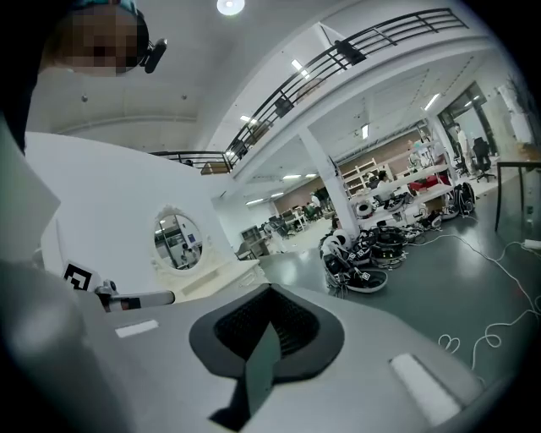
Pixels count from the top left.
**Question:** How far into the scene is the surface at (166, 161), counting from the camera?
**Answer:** 116.7 cm

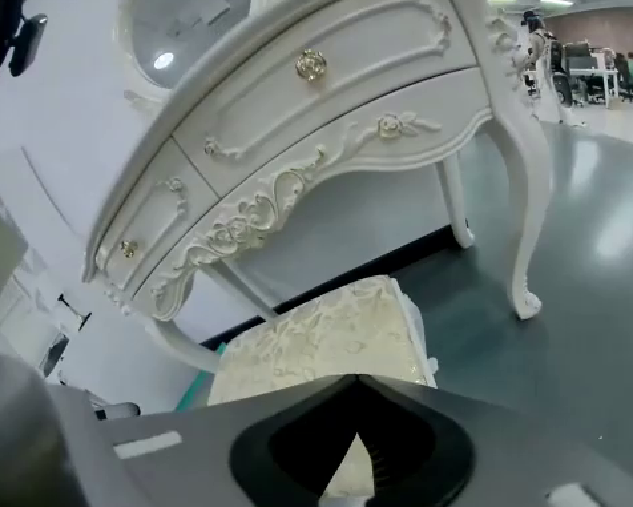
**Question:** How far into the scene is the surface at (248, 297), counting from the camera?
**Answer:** 84.1 cm

